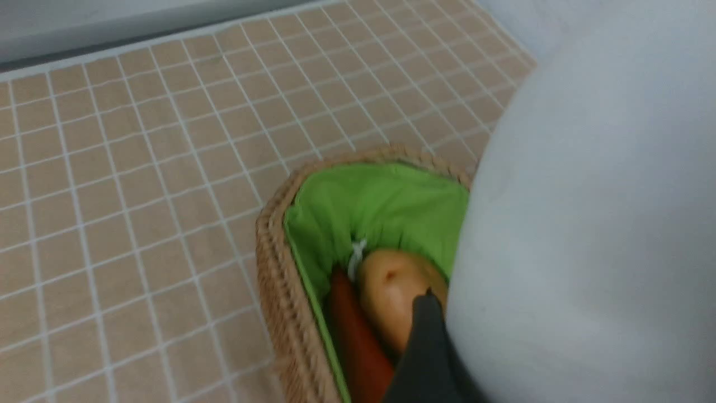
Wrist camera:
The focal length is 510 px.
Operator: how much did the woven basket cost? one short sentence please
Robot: i can't tell the basket's price from a photo.
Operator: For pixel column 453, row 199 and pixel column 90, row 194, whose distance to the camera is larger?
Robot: pixel column 90, row 194
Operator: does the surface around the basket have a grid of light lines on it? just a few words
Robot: yes, light grid lines
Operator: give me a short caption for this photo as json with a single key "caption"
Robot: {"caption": "a lined basket holding food-like items on a tiled surface, partly hidden by a blurry white shape"}
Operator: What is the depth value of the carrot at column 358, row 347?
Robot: about 0.333 m
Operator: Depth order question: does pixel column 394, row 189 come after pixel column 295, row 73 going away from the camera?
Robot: no
